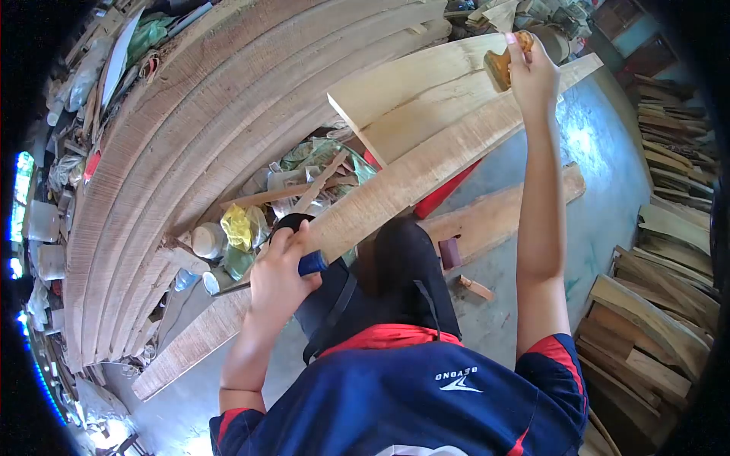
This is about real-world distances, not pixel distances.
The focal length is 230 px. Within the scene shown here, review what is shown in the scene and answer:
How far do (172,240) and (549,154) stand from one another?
0.930m

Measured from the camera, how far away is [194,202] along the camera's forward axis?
0.590m

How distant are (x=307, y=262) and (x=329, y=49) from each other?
0.619 metres

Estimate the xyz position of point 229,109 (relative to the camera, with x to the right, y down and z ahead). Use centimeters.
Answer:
(-37.2, -33.6, 47.2)

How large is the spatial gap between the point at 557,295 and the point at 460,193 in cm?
67.6

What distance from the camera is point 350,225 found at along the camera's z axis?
0.350 metres

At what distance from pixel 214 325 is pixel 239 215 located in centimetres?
44.1

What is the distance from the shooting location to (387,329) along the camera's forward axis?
0.434 meters

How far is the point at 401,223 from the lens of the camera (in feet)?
2.248

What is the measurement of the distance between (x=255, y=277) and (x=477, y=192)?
845 millimetres

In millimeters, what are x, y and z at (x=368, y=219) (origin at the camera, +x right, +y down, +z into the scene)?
(-2, -24, 352)

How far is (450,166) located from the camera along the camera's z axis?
1.175 feet

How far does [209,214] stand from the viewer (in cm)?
72.0

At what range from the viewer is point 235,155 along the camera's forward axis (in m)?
0.606

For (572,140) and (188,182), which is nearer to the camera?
(188,182)

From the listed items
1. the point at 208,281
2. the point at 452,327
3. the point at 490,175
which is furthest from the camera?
the point at 490,175

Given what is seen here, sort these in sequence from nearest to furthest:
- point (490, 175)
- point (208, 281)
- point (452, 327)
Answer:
1. point (452, 327)
2. point (208, 281)
3. point (490, 175)

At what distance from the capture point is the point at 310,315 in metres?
0.528

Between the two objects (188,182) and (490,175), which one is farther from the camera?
(490,175)

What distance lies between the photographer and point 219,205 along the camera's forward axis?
0.728m

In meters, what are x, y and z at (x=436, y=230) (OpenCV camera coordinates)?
(0.244, -0.018, 0.827)

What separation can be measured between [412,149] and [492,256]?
69.0 cm
